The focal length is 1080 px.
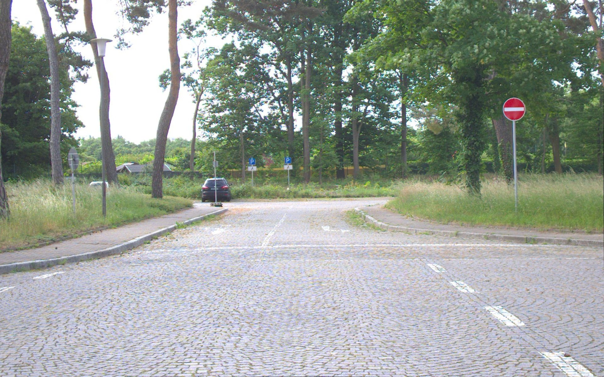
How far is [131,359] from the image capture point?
886 cm

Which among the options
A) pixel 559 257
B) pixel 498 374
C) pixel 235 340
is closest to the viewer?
pixel 498 374

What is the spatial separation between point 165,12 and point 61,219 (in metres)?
31.1

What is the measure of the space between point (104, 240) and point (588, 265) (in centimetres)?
1220

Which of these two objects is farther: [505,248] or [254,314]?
[505,248]

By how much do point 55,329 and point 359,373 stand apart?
388 centimetres

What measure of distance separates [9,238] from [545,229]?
1264 centimetres

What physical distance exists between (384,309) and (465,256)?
8713 mm

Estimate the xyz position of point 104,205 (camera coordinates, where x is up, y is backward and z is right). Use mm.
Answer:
(-615, -31754, -5758)

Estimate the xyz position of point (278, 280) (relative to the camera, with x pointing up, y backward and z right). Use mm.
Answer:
(-1363, -15451, -304)

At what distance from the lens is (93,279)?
52.3 feet

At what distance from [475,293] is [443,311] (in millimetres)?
1889

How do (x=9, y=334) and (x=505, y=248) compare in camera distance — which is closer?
(x=9, y=334)

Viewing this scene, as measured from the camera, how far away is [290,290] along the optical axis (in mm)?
13952

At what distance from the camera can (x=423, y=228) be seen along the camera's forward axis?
29383mm

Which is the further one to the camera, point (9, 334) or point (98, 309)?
point (98, 309)

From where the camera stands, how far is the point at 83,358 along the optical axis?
8.99 m

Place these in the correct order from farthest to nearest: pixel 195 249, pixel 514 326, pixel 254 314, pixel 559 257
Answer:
pixel 195 249
pixel 559 257
pixel 254 314
pixel 514 326

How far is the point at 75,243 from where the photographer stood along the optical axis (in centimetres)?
2430

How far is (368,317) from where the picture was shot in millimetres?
11231

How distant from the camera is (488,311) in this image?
38.3 ft

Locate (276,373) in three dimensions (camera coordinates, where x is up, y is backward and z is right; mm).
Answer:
(-1410, -8097, -176)

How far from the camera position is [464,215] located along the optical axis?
30.7m
